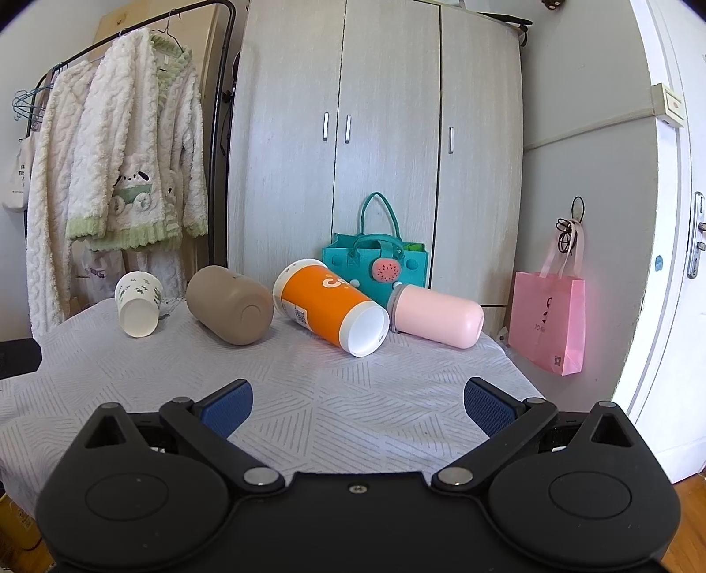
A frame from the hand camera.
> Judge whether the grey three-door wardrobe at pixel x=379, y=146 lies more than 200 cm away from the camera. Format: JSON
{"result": false}
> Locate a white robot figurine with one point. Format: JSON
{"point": null}
